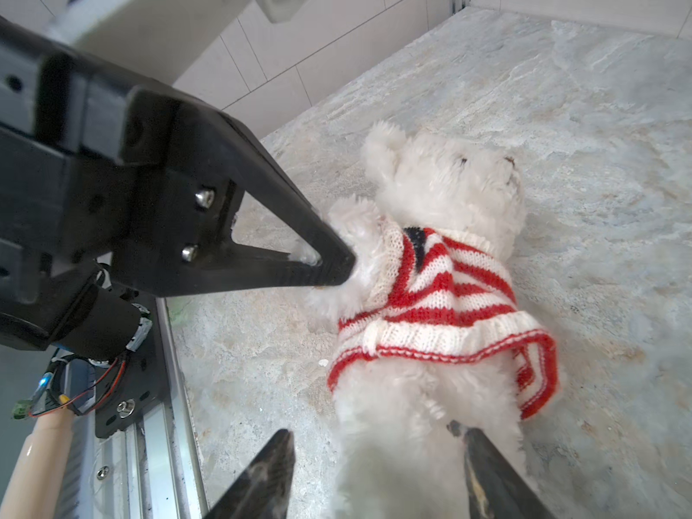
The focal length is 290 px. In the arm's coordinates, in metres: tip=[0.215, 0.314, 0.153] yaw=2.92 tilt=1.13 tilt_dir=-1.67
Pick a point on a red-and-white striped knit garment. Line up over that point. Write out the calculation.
Red-and-white striped knit garment: at (443, 287)
Going straight down, the gripper lands at: (379, 454)
Error right in the picture ≈ 0.033 m
Error up in the picture ≈ 0.061 m
Picture right, in the arm's axes = (cos(yaw), sin(yaw)) = (cos(2.92), sin(2.92)) = (-0.976, 0.220)
Picture up, in the arm's axes = (-sin(yaw), cos(yaw)) = (-0.220, -0.976)
Move = error right · picture right + error up · picture up = 0.033 · (-0.976, 0.220) + 0.061 · (-0.220, -0.976) = (-0.046, -0.052) m
Target = tip + move = (0.215, 0.314) + (-0.046, -0.052) = (0.169, 0.262) m
Distance to move = √((-0.046)² + (-0.052)²) = 0.069 m
Already lined up (within 0.02 m)? 0.069 ≥ 0.02, so no
